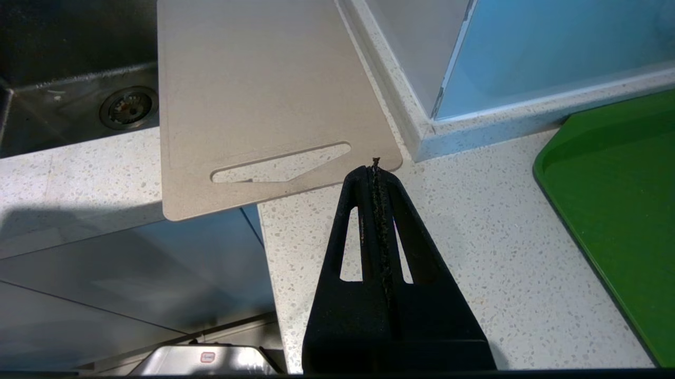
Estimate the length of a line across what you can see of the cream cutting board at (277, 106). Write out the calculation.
Actual size ≈ 25.4 cm
Opposite edges: (160, 110), (379, 103)
Size in the image = √((379 - 160)² + (110 - 103)²) = 219 px
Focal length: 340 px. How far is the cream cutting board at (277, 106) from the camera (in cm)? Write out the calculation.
Depth = focal length · actual size / size in the image = 340 · 25.4 / 219 = 39.4 cm
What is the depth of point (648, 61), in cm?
32.7
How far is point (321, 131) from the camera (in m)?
0.371
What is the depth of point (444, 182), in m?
0.338
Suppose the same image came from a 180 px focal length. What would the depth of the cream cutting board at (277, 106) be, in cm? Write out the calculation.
Depth = focal length · actual size / size in the image = 180 · 25.4 / 219 = 20.9 cm
